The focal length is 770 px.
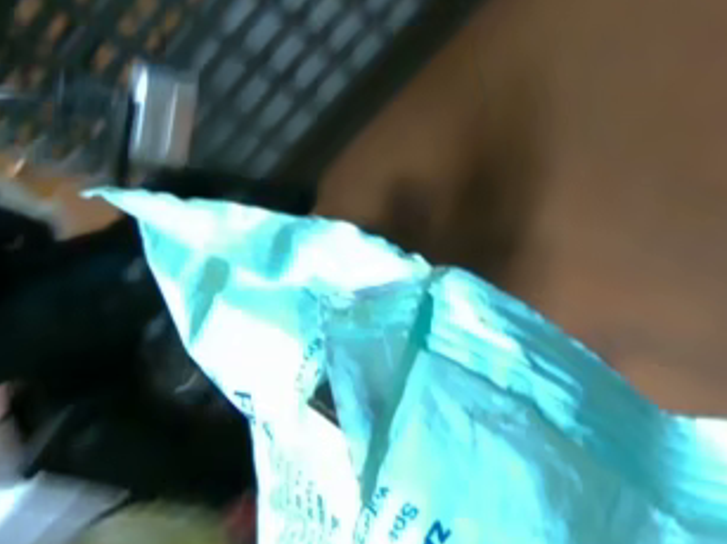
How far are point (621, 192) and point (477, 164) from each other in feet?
0.365

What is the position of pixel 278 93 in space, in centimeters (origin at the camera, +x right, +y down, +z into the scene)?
(-5.6, -12.2, 54.0)

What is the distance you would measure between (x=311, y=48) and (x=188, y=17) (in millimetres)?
84

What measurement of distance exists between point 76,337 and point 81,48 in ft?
0.633

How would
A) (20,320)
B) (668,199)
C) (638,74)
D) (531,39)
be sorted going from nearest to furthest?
(20,320) → (668,199) → (638,74) → (531,39)

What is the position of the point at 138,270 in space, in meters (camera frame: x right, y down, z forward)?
(-0.101, 0.000, 0.367)

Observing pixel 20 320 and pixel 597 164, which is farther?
pixel 597 164

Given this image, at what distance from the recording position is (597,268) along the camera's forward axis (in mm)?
407

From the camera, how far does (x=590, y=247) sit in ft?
1.365

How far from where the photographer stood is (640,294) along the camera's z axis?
384mm

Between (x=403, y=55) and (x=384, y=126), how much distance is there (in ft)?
0.174

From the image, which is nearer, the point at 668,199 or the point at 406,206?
the point at 668,199

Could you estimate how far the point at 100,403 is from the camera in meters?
0.384

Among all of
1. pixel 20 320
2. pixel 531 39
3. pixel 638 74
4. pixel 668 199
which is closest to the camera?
pixel 20 320

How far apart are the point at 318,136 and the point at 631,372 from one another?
30.3cm

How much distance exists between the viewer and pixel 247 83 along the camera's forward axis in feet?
1.728

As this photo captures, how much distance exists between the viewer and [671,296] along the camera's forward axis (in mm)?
372

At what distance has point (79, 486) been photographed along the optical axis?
39.3 centimetres

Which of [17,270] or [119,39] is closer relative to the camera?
[17,270]

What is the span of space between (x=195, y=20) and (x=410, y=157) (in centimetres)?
16.3

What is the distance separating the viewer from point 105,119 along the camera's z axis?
14.10 inches

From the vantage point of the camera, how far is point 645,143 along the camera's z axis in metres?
0.419

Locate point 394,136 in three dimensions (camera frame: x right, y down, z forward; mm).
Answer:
(24, -99, 564)
